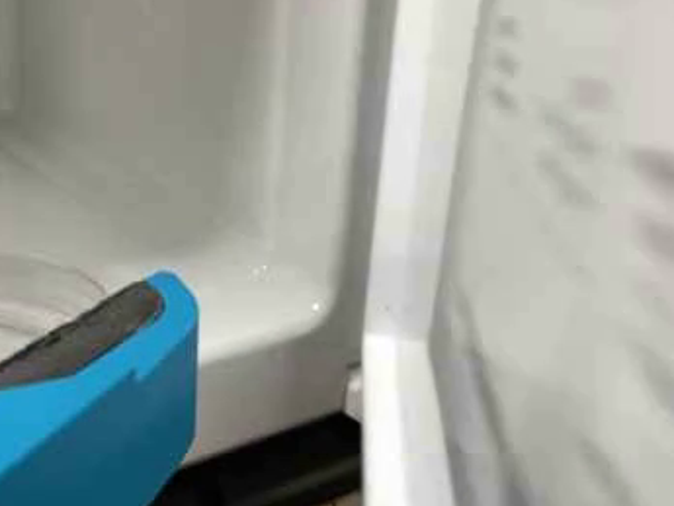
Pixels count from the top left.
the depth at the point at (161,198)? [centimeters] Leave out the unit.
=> 31.1
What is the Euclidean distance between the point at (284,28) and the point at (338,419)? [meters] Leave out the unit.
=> 0.111
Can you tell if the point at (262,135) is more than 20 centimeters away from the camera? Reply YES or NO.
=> YES
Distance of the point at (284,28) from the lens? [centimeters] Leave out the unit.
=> 24.2
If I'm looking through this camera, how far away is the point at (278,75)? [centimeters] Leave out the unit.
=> 24.8
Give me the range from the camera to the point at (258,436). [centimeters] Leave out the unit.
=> 24.0
